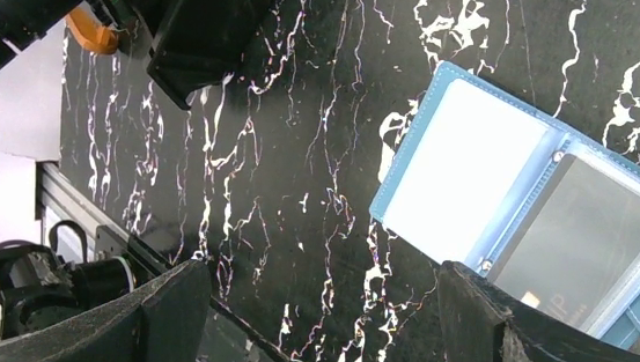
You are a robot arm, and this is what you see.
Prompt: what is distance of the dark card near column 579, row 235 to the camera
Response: 23.1 centimeters.

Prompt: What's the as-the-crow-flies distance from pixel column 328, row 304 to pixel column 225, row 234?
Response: 13.6 centimeters.

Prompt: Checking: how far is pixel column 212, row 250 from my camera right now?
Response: 47.8 centimeters.

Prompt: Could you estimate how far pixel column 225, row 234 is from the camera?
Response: 46.3 centimeters.

